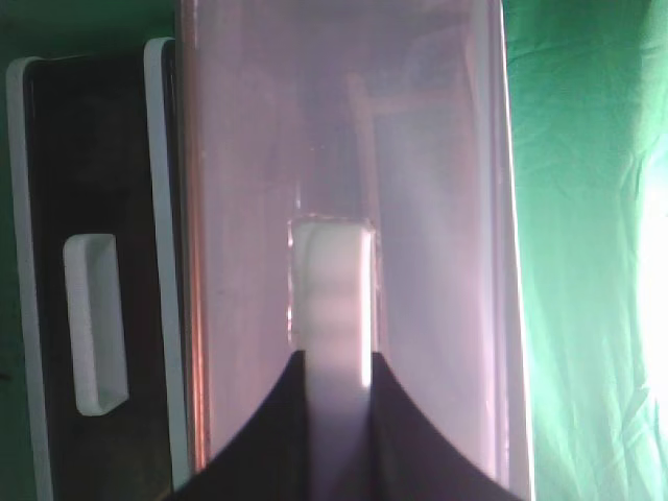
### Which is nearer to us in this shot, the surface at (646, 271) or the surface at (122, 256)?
surface at (122, 256)

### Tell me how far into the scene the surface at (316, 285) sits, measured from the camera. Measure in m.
0.102

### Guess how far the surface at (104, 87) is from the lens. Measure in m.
0.325

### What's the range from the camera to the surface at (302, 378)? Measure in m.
0.097

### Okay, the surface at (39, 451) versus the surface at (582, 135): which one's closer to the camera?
surface at (39, 451)

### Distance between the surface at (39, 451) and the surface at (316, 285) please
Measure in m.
0.311

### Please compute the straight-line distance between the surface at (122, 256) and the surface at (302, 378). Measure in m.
0.255

